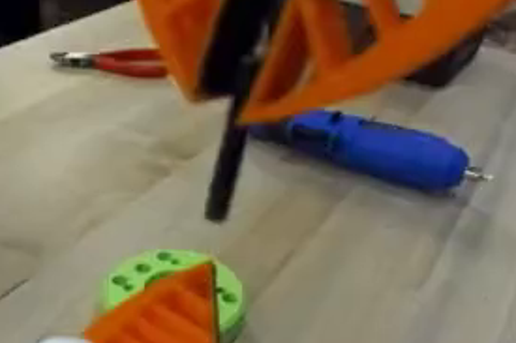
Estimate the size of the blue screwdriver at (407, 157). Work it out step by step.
Real span ≈ 19.9 cm
Endpoints: (273, 123), (490, 178)
Span in pixels = sqrt((490 - 273)^2 + (178 - 123)^2) = 224 px
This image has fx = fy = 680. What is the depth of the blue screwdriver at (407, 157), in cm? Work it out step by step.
Depth = focal length * real span / span in pixels = 680 * 19.9 / 224 = 60.4 cm
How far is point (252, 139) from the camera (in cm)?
64.3
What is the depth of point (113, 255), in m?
0.48
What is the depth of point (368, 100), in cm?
73.7
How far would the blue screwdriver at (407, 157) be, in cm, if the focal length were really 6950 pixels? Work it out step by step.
Depth = focal length * real span / span in pixels = 6950 * 19.9 / 224 = 617.4 cm
